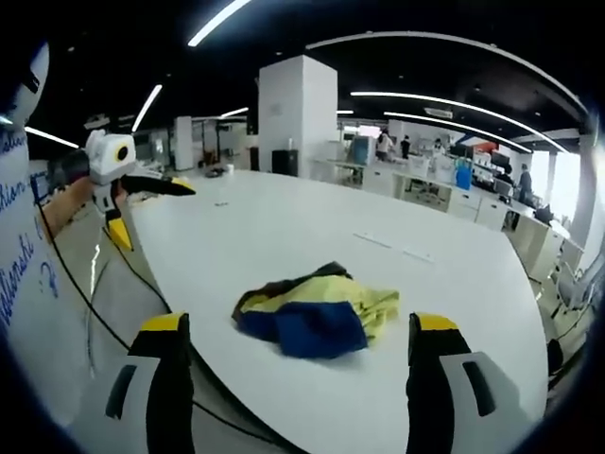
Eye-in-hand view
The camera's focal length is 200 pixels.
Q1. Which is nearer to the camera, would you say: the surface at x=400, y=76 or the surface at x=357, y=207?
A1. surface at x=357, y=207

Q2. Which is nearer to the camera, would you say: the surface at x=265, y=384 or the surface at x=297, y=330?
A2. surface at x=265, y=384

Q3. Which is nearer to the camera, would you say: the surface at x=222, y=314 or the surface at x=370, y=244?
A3. surface at x=222, y=314

Q4. distance the surface at x=297, y=330 and the surface at x=438, y=223
Measure in inches.
A4. 32.2

Q5. I'd like the distance from the camera to the surface at x=438, y=223. Measure in inches.
A5. 29.8

Q6. How far apart are the surface at x=400, y=76 and the surface at x=357, y=207 in real space, point to point (inches)?
A6. 157.9

Q7. Roughly how far is the surface at x=370, y=244 from the surface at x=222, y=314 in the actual scene (inches)?
A7. 18.3

